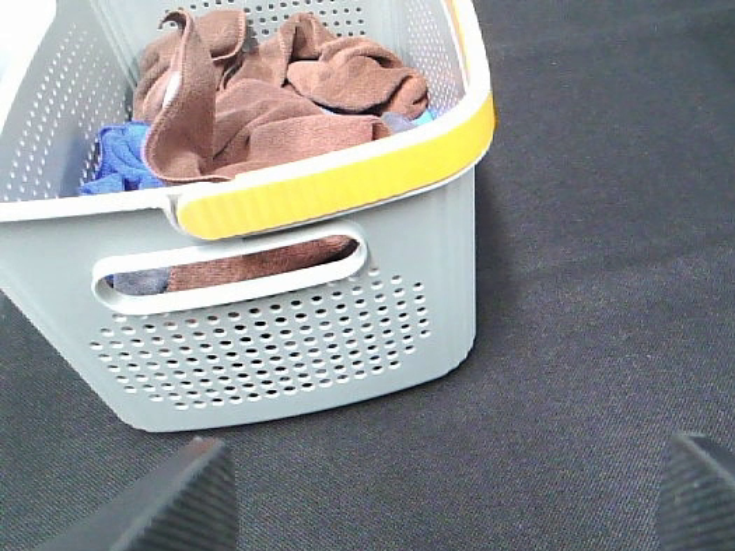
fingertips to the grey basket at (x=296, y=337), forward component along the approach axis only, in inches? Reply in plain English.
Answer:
Looking down the gripper's axis, the fingertips are behind the grey basket at (x=296, y=337) by 9.2 inches.
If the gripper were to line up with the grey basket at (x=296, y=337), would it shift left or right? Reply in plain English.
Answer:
Relative to the end effector, the grey basket at (x=296, y=337) falls on the left.
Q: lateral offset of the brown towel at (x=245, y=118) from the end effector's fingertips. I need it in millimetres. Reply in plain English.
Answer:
Centering the tool tip on the brown towel at (x=245, y=118) calls for a sideways translation of 134 millimetres left.
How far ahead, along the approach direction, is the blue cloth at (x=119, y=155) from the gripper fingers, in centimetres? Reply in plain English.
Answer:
Depth-wise, along the approach, the blue cloth at (x=119, y=155) lies in front of the fingers by 39.0 centimetres.
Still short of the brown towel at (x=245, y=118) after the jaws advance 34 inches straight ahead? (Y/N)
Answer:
N
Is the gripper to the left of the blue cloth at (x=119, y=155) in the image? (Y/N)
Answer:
N
